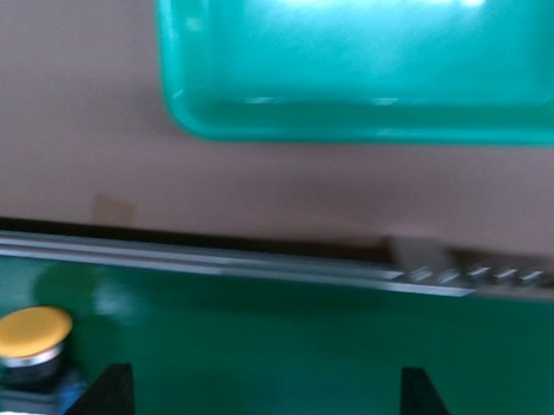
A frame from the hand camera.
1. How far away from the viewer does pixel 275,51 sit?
275 mm
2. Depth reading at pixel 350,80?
275 mm
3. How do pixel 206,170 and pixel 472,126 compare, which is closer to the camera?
pixel 472,126
